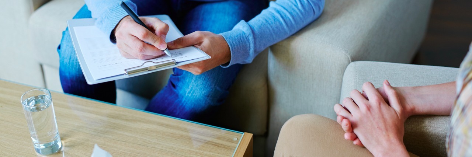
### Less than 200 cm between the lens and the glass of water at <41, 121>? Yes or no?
Yes.

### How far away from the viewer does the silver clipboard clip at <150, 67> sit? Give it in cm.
The silver clipboard clip at <150, 67> sits about 100 cm away.

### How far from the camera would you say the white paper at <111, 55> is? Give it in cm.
Approximately 106 cm.

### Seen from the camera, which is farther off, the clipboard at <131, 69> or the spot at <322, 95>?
The spot at <322, 95> is the farther one.

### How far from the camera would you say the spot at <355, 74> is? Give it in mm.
The camera is 1124 mm from the spot at <355, 74>.

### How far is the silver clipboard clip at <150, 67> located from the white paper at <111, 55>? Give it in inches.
About 4 in, straight-line.

